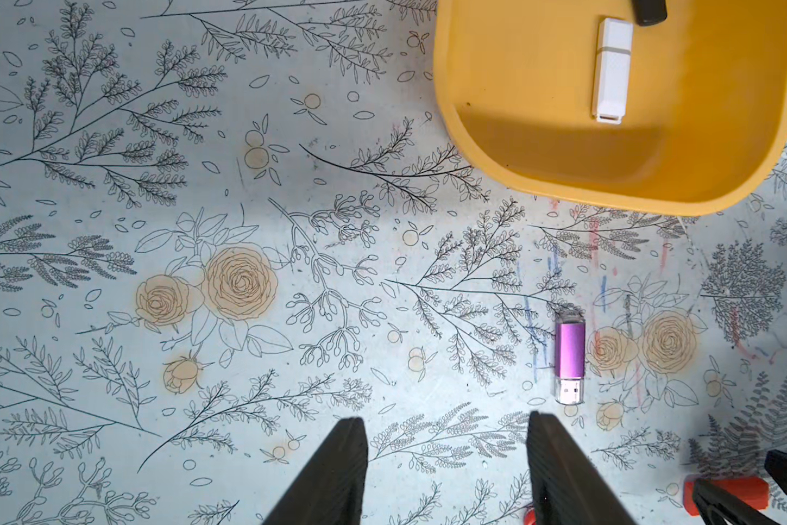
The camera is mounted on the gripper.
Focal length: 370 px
Could you work out the full three-part move from my fingertips to the storage box seen at 523,35 in mm? No need to be exact. Answer in JSON. Count right and up and forward as positive. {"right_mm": 48, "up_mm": 82, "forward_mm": 171}
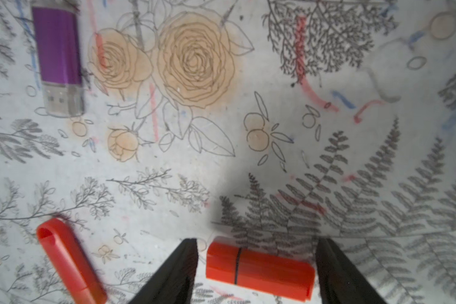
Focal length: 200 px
Could you work out the full three-part move from my fingertips to the capped red-orange drive seen at 260,269 in mm? No need to be exact. Answer in JSON. Positive means right and up and forward. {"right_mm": 1, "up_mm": -16, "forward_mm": 1}
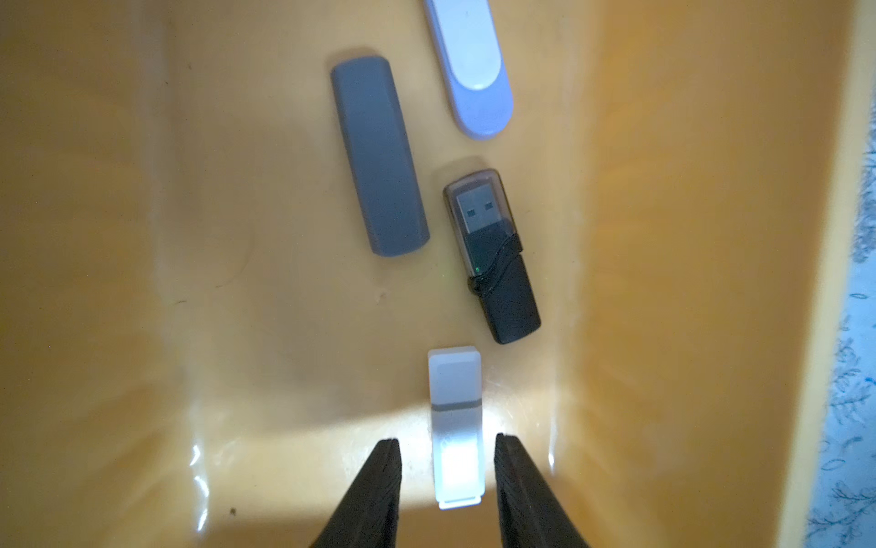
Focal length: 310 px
Could you work out the full three-part move from my fingertips to the lilac drive seen at 473,71 in mm? No need to be exact. Answer in JSON. Positive means right and up and forward. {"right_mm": 9, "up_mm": 97, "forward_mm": 46}
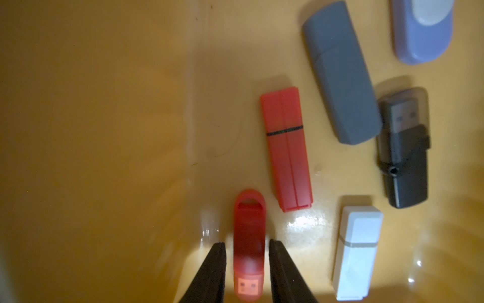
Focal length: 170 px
Could you work out the full three-part move from my fingertips to the red loop-ended drive seen at 248,235 in mm? No need to be exact. Answer in JSON. Count right and up and forward as positive. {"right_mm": 2, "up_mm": 9, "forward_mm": 1}
